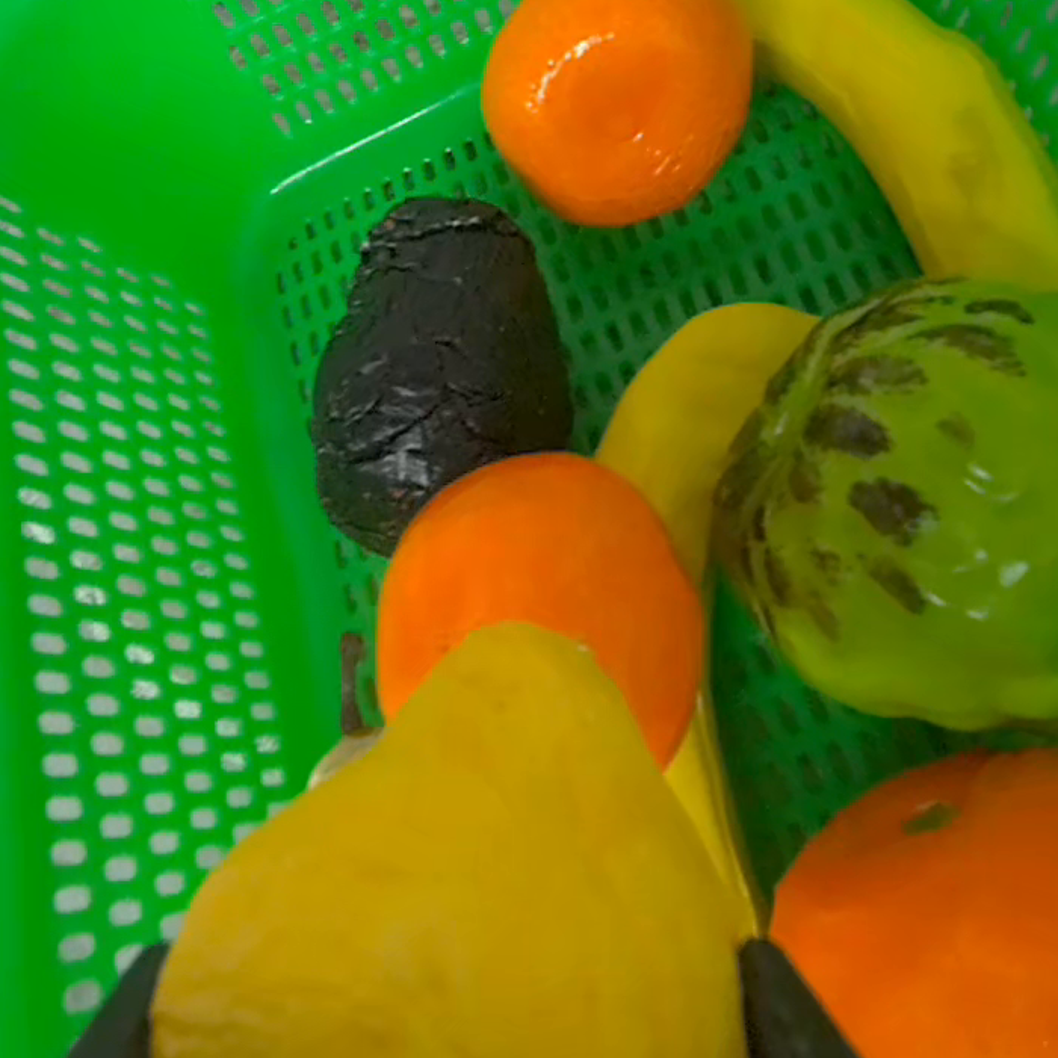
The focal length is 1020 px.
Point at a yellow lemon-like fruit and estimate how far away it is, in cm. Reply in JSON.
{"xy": [445, 1019], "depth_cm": 7.1}
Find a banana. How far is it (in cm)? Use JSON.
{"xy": [909, 88], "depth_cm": 22.1}
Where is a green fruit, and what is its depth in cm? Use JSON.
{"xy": [959, 510], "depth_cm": 14.9}
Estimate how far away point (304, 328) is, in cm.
29.2
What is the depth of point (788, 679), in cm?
22.1
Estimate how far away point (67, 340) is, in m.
0.234
